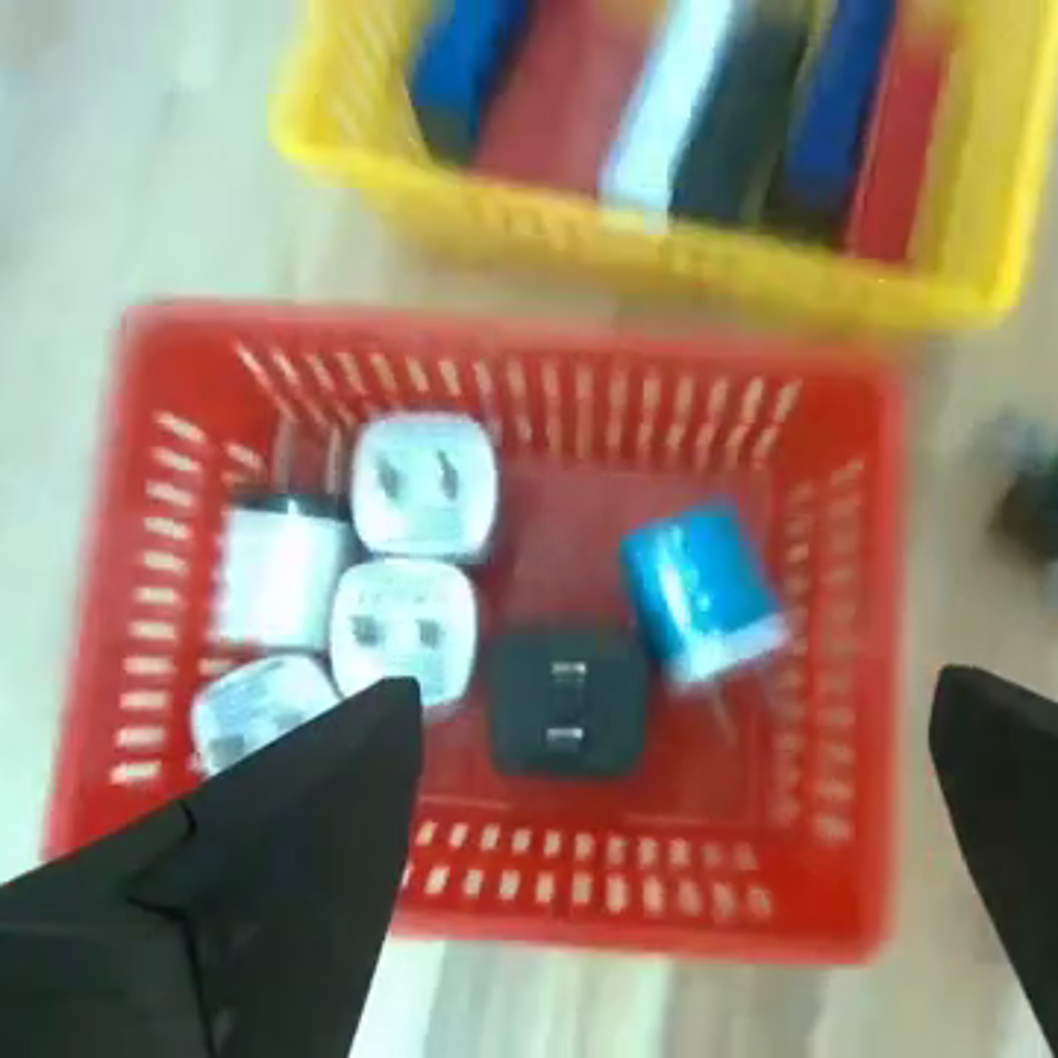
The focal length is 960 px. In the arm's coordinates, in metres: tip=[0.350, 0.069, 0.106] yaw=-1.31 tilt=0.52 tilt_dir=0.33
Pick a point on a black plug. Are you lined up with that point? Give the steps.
Black plug: at (562, 706)
Going straight down, the gripper lands at: (668, 704)
Offset right in the picture ≈ -0.022 m
Offset up in the picture ≈ 0.000 m
Picture right, in the arm's axes = (cos(yaw), sin(yaw)) = (cos(-1.31), sin(-1.31)) = (0.258, -0.966)
Picture up, in the arm's axes = (-sin(yaw), cos(yaw)) = (0.966, 0.258)
Move = offset right × picture right + offset up × picture up = -0.022 × (0.258, -0.966) + 0.000 × (0.966, 0.258) = (-0.006, 0.021) m
New position = tip + move = (0.350, 0.069) + (-0.006, 0.021) = (0.344, 0.090) m
Distance to move = √((-0.006)² + 0.021²) = 0.022 m
Lined up (within 0.02 m)? 0.022 ≥ 0.02, so no
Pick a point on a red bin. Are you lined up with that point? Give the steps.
Red bin: at (451, 771)
Going straight down, the gripper lands at: (668, 704)
Offset right in the picture ≈ -0.051 m
Offset up in the picture ≈ -0.015 m
Picture right, in the arm's axes = (cos(yaw), sin(yaw)) = (cos(-1.31), sin(-1.31)) = (0.258, -0.966)
Picture up, in the arm's axes = (-sin(yaw), cos(yaw)) = (0.966, 0.258)
Move = offset right × picture right + offset up × picture up = -0.051 × (0.258, -0.966) + (-0.015) × (0.966, 0.258) = (-0.028, 0.045) m
New position = tip + move = (0.350, 0.069) + (-0.028, 0.045) = (0.322, 0.114) m
Distance to move = √((-0.028)² + 0.045²) = 0.053 m
Lined up (within 0.02 m)? 0.053 ≥ 0.02, so no
